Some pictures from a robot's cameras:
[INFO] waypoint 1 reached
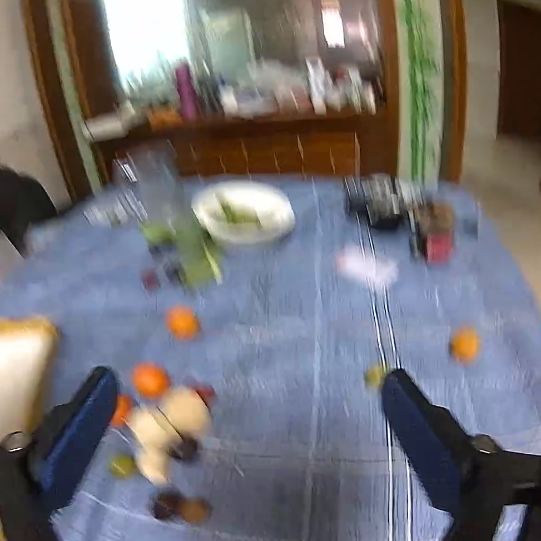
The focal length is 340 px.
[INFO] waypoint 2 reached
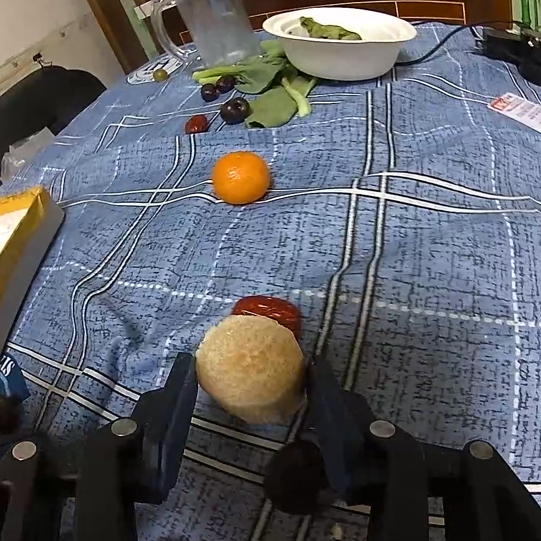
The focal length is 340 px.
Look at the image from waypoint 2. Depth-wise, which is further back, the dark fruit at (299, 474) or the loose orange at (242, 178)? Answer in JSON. {"value": "loose orange"}
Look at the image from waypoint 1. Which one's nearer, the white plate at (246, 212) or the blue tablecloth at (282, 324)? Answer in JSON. {"value": "blue tablecloth"}
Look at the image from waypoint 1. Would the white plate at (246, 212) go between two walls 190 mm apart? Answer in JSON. {"value": true}
